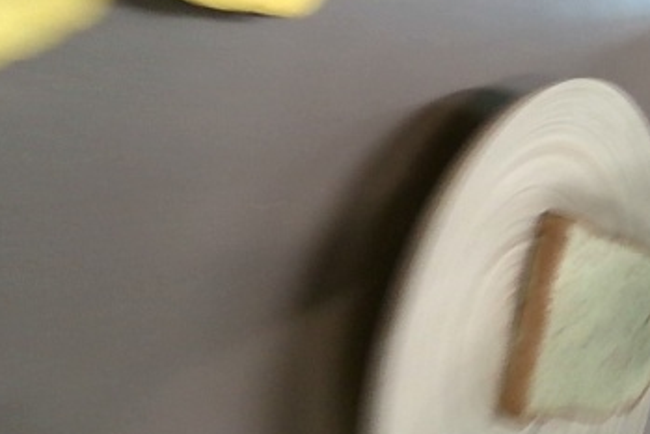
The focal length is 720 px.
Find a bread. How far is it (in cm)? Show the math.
Pixel: (598, 297)
Endpoints: (569, 418), (614, 240)
Apparent size = sqrt((614 - 569)^2 + (418 - 240)^2) = 184 px
Real size: about 11.1 cm
Depth = focal length * real size / apparent size = 720 * 11.1 / 184 = 43.4 cm
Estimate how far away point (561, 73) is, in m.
0.428
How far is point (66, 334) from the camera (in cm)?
21.1
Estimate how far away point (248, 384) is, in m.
0.269
